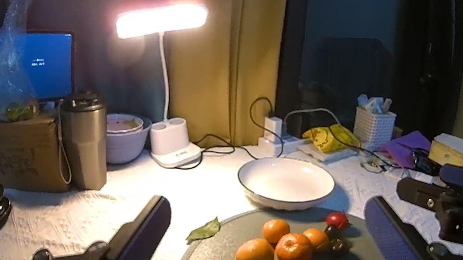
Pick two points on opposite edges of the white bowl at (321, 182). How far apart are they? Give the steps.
True size ≈ 17.3 cm
Opposite edges: (240, 183), (335, 183)
Size in the image = 335 - 240 = 95 px
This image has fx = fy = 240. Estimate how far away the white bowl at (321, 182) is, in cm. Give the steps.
Distance = focal length * true size / size in the image = 240 * 17.3 / 95 = 43.7 cm
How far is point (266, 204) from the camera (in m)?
0.352
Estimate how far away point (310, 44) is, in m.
0.675
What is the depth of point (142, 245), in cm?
7.6
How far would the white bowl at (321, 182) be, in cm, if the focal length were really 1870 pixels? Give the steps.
Distance = focal length * true size / size in the image = 1870 * 17.3 / 95 = 340.5 cm
